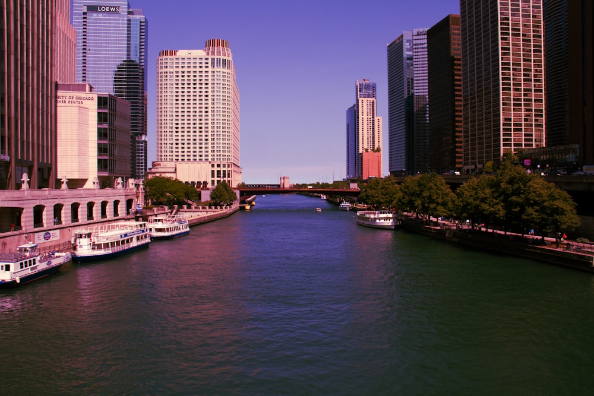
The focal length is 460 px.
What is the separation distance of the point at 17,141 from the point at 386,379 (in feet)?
254

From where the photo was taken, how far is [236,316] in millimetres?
41656

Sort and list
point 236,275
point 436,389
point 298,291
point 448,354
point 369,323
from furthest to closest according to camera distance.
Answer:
point 236,275, point 298,291, point 369,323, point 448,354, point 436,389

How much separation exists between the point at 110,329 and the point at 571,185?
7494 cm

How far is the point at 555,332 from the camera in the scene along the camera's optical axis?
121ft

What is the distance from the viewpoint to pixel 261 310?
4347 centimetres

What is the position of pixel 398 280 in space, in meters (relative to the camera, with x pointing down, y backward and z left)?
(10.13, -56.34, -12.50)

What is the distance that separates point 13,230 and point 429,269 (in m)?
58.8

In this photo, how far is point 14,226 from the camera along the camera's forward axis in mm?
66688

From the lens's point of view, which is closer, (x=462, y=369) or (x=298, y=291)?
(x=462, y=369)

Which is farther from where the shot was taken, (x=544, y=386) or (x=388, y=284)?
(x=388, y=284)

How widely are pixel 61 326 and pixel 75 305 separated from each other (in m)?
6.34

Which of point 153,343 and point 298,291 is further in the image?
point 298,291

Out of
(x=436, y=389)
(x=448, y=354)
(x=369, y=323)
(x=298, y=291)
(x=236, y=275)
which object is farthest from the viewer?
(x=236, y=275)

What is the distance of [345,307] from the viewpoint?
1747 inches

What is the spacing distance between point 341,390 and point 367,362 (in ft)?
15.0

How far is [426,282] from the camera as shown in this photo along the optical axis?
54.5 metres

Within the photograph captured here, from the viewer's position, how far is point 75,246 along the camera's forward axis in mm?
72125

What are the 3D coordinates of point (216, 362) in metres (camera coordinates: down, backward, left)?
(11.36, -31.72, 5.56)

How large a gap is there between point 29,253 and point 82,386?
34.0m

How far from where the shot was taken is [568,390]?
27.5 meters

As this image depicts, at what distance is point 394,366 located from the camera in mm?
31203

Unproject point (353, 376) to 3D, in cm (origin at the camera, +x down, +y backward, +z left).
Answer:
(1150, -2955, -365)
